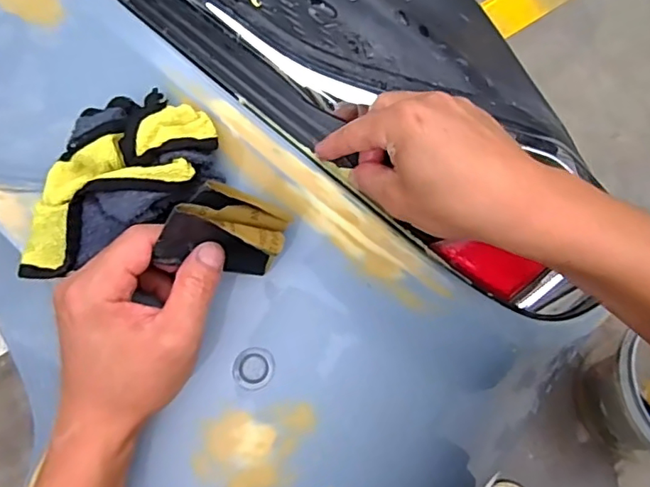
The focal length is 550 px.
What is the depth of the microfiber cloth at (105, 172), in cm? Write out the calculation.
Endpoints: (20, 257), (217, 147)
Actual span: about 13.7 cm
Apparent span = sqrt((217 - 20)^2 + (257 - 147)^2) = 226 px
Depth = focal length * actual span / apparent span = 550 * 13.7 / 226 = 33.3 cm
